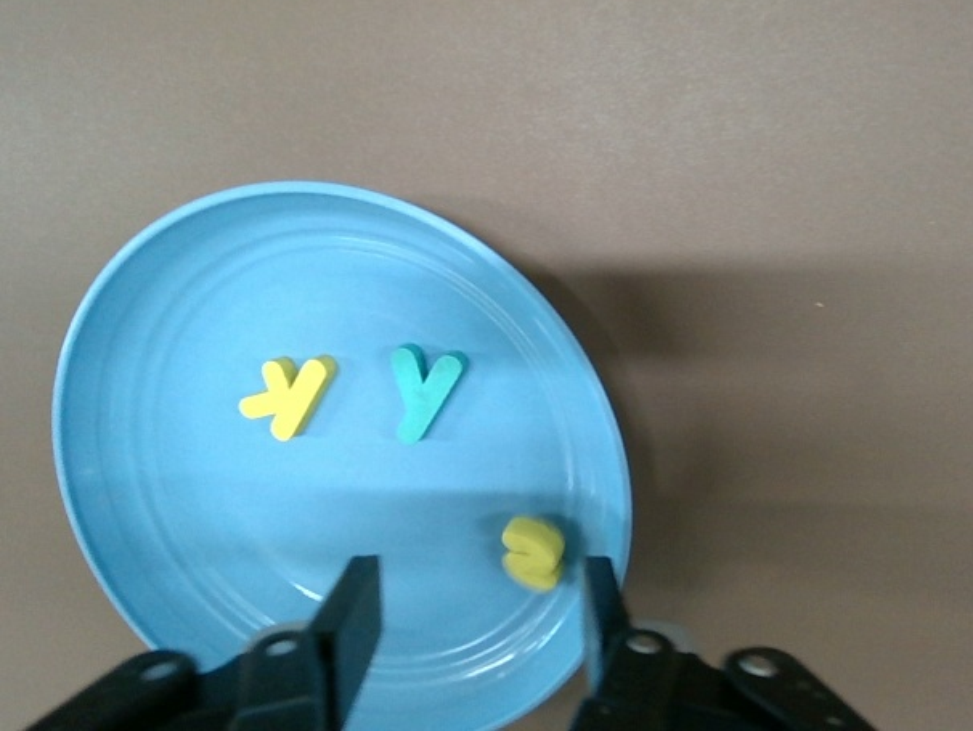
> How far across, left or right, is the blue plate at 193,490 from the jaws? Reply in plain English.
The left/right displacement of the blue plate at 193,490 relative to the tool tip is 4.3 inches to the left.
> In the approach direction, what's the distance between the fingertips and the blue plate at 193,490? Reply in plain English.
Measured along the approach axis, the fingertips are short of the blue plate at 193,490 by 2.5 inches.
